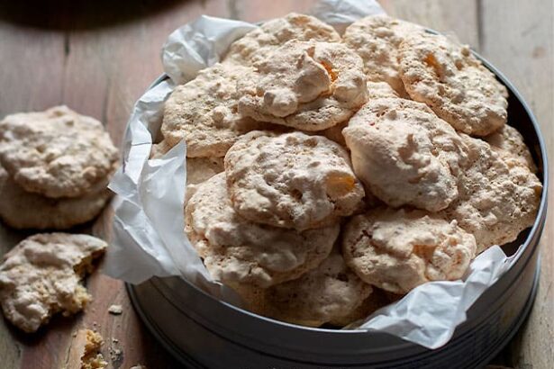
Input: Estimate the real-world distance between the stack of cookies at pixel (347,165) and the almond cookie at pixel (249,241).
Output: My estimate is 0.058 meters.
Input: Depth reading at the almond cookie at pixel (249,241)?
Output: Maybe 0.557 meters.
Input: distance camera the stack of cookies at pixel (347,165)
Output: The camera is 0.568 meters from the stack of cookies at pixel (347,165).
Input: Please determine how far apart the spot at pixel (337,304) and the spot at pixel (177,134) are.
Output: roughly 0.121 meters
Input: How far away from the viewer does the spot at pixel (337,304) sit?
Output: It's 0.557 meters away.
